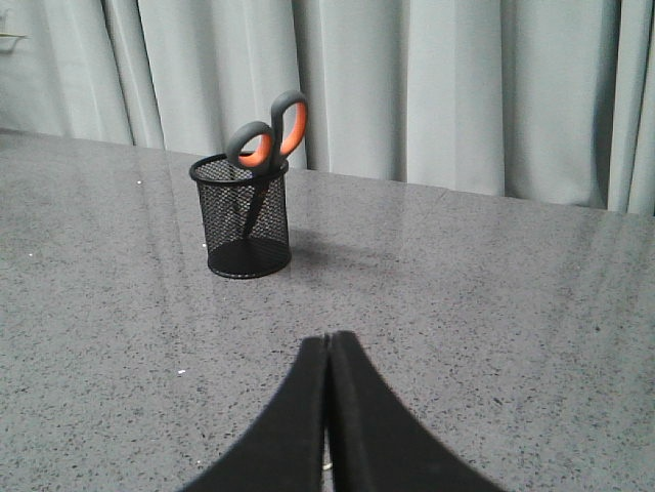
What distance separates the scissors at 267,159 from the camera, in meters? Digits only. 0.404
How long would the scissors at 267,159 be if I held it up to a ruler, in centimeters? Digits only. 7.4
